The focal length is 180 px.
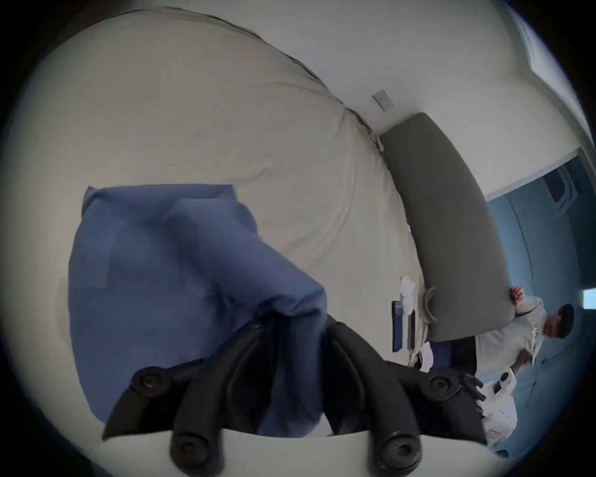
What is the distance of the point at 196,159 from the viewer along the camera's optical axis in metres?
0.180

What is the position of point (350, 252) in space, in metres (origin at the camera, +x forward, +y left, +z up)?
(0.343, -0.105, -0.026)

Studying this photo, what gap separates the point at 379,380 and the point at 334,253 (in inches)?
10.27

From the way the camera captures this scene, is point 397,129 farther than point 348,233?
Yes

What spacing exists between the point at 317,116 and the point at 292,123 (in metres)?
0.206

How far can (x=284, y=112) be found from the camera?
359 mm

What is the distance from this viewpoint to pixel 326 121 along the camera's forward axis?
0.530 meters

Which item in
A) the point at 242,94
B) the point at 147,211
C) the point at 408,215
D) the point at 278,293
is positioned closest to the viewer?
the point at 278,293

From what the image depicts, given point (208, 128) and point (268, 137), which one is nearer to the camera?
point (208, 128)

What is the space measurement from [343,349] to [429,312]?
845 millimetres

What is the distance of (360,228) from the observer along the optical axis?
0.407 m

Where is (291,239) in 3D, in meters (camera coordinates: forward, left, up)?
(0.246, 0.009, 0.000)

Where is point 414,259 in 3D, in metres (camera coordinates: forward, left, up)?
(0.737, -0.564, -0.097)

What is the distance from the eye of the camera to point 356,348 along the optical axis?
68mm

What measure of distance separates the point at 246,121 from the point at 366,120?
4.209 ft

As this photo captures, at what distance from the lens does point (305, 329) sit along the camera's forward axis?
89 mm

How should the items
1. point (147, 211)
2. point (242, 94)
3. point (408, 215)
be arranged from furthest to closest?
point (408, 215) → point (242, 94) → point (147, 211)

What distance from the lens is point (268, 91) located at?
13.81 inches

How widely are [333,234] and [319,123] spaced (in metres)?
0.387

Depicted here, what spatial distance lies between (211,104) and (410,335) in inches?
32.28

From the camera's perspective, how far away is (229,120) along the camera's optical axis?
234 mm

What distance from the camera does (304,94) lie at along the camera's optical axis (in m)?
0.513

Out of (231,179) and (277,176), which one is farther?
(277,176)
